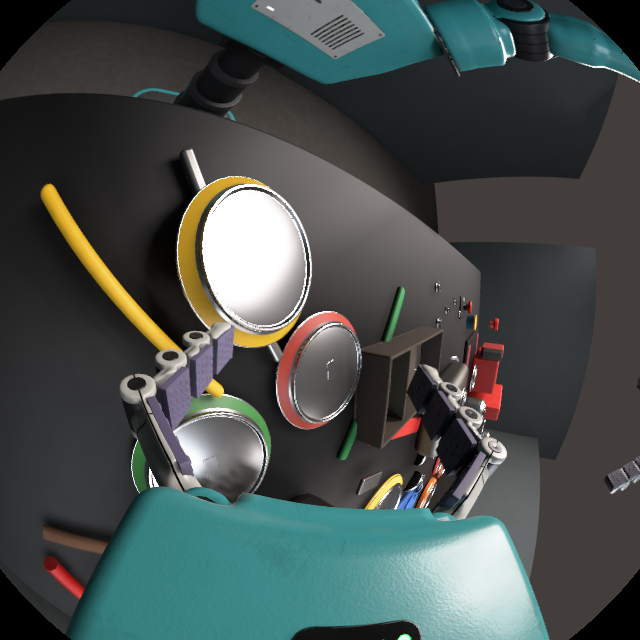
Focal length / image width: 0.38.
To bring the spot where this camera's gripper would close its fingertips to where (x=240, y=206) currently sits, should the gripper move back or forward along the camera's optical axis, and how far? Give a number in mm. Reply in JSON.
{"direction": "forward", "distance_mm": 25}

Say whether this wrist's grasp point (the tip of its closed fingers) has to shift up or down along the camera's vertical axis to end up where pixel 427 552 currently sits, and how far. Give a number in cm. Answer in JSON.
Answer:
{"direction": "down", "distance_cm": 1.6}

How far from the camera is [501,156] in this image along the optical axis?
1.693 m

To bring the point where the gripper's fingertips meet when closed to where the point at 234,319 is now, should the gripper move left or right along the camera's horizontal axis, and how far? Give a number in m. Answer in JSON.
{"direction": "left", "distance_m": 0.064}

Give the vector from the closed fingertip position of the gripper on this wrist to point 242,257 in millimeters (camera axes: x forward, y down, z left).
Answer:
(29, -74, 63)

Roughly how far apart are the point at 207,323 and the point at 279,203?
0.433ft

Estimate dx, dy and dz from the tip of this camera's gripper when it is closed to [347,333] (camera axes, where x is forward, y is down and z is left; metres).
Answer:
(0.169, -0.008, -0.032)

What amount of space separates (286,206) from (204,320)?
135 millimetres

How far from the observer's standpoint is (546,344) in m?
1.909

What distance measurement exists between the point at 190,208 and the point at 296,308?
0.132 m

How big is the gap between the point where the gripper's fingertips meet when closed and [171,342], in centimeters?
11.2

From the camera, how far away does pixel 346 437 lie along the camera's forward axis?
0.369m

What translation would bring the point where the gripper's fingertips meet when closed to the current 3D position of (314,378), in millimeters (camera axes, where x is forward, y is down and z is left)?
(129, 42, 10)

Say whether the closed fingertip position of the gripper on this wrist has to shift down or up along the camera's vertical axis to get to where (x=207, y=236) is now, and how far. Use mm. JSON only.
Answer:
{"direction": "up", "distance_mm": 83}

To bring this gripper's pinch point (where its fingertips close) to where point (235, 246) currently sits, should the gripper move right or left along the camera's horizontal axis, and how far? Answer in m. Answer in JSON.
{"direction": "left", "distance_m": 0.067}

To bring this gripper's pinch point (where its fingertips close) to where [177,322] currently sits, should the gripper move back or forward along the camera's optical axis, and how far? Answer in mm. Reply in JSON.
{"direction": "forward", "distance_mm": 30}

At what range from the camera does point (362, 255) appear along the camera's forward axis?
1.191 ft

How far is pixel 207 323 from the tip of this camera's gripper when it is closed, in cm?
8.7

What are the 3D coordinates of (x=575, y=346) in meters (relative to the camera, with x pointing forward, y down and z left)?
(1.639, 0.296, -2.851)

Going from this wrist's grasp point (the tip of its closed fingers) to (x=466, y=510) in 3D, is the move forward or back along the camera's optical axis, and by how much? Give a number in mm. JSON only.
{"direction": "back", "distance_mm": 95}
